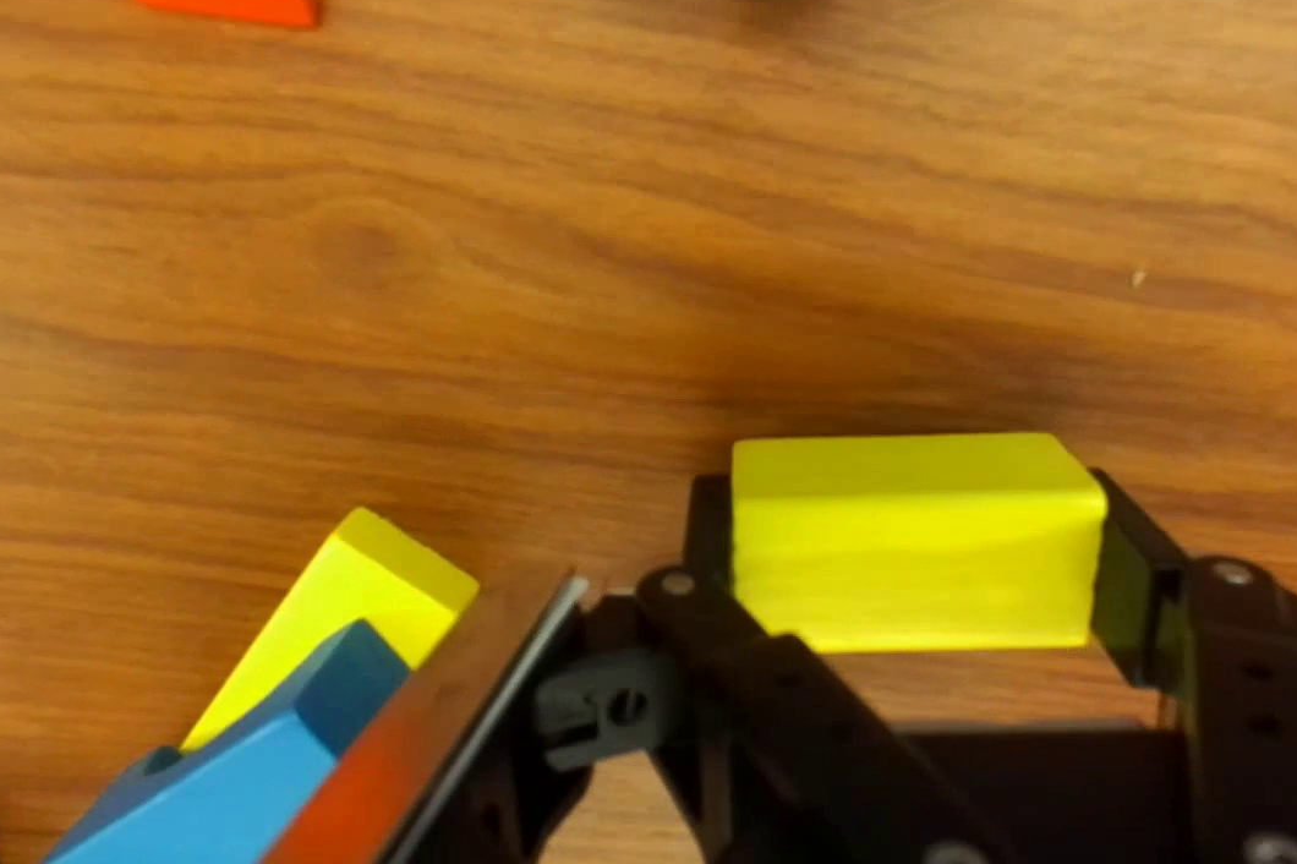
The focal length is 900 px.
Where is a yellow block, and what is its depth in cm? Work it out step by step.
Location: (919, 572)
Edges: (917, 436), (922, 651)
Size in pixels = √((922 − 917)² + (651 − 436)²) = 215 px
True size ≈ 3.8 cm
Depth = focal length × true size ÷ size in pixels = 900 × 3.8 ÷ 215 = 15.9 cm
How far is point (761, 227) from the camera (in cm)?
16.2
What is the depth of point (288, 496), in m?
0.18
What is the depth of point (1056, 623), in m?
0.15
